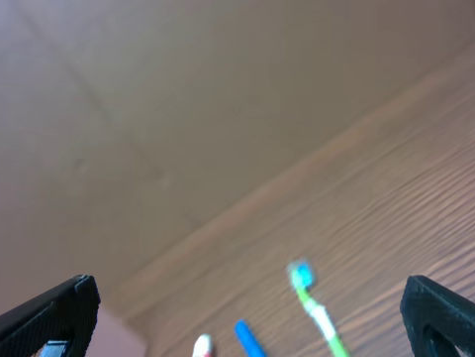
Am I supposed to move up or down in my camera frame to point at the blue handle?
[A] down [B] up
A
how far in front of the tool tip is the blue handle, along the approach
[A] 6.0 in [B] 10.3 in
A
